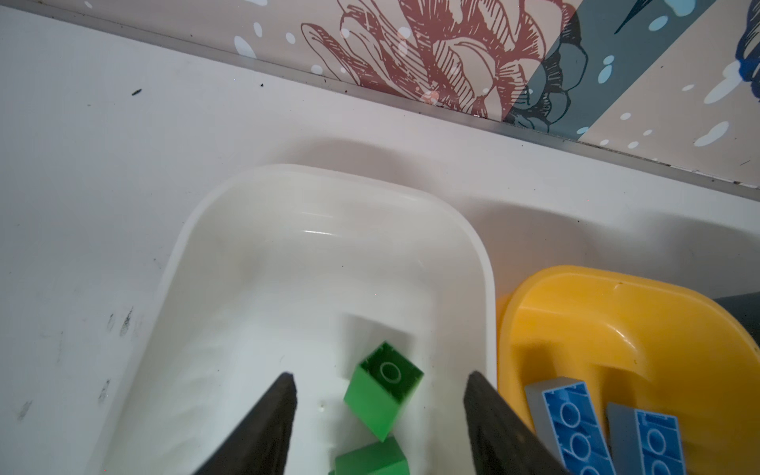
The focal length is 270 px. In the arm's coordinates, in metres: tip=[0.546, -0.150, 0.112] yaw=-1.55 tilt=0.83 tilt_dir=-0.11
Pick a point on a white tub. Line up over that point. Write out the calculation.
White tub: at (287, 169)
Spot straight below the gripper: (360, 367)
Gap right in the image ≈ -0.045 m
Gap up in the image ≈ 0.099 m
Image right, in the arm's axes = (cos(yaw), sin(yaw)) = (cos(-1.55), sin(-1.55)) = (0.021, -1.000)
Image up, in the arm's axes = (-sin(yaw), cos(yaw)) = (1.000, 0.021)
Move = gap right * image right + gap up * image up = -0.045 * (0.021, -1.000) + 0.099 * (1.000, 0.021) = (0.098, 0.047) m
Target = tip + move = (0.546, -0.150) + (0.098, 0.047) = (0.644, -0.103) m
Distance to move = sqrt(0.098^2 + 0.047^2) = 0.109 m
Lined up already (within 0.02 m)? 0.109 >= 0.02, so no
